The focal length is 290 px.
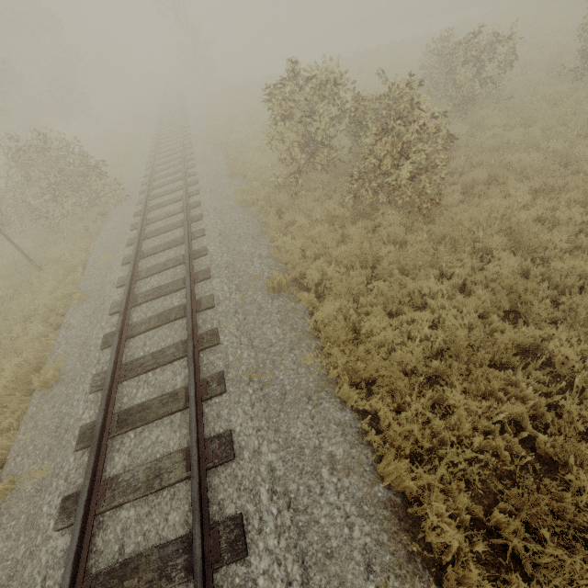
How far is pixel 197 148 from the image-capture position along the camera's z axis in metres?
15.0

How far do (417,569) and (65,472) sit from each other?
4.94 meters

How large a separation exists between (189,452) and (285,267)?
443 centimetres

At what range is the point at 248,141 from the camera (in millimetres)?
14664

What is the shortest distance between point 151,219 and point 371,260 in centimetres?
759

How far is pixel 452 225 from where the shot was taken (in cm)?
687

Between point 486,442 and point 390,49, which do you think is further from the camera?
point 390,49

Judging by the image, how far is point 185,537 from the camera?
3.46 metres

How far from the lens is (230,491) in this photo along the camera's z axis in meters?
3.75

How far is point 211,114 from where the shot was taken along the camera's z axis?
21.2 meters

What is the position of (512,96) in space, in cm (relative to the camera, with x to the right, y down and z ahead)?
(778, -706, 1048)

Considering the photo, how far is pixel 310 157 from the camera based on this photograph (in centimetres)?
988

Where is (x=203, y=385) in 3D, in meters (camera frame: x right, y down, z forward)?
(-1.50, 1.51, 4.86)

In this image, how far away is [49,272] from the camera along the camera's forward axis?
9.89 meters

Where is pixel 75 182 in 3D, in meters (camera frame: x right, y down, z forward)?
(-8.73, -4.47, 11.77)

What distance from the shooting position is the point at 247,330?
5.75m

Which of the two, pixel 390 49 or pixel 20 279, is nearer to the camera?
pixel 20 279

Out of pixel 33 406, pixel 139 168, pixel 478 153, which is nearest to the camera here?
pixel 33 406

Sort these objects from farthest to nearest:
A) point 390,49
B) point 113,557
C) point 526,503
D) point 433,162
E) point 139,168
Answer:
point 390,49 > point 139,168 > point 433,162 > point 113,557 > point 526,503

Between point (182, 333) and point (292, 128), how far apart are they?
6.61 meters

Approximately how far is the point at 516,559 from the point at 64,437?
652cm
